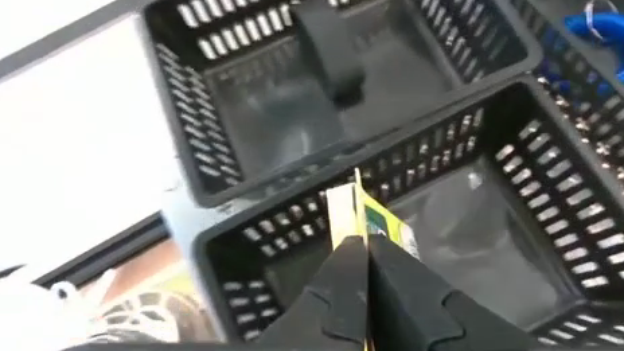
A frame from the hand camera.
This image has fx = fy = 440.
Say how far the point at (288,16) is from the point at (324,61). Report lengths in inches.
Around 1.6 inches.
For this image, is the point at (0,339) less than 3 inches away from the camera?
Nope.
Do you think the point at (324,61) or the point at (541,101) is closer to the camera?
The point at (541,101).
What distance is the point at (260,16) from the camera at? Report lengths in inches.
Around 9.3 inches.
